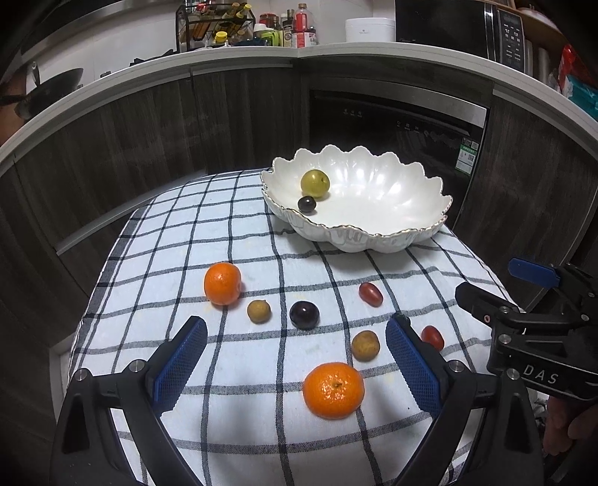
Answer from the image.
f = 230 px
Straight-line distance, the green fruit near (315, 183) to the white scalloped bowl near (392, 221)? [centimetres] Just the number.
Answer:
13.6
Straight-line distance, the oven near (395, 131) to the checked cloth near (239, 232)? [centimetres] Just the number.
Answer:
50.4
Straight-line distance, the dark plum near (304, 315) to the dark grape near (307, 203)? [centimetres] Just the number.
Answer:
18.6
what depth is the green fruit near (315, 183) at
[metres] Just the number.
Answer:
0.353
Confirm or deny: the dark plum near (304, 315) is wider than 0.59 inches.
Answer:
Yes.
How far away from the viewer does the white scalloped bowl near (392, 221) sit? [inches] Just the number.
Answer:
13.1
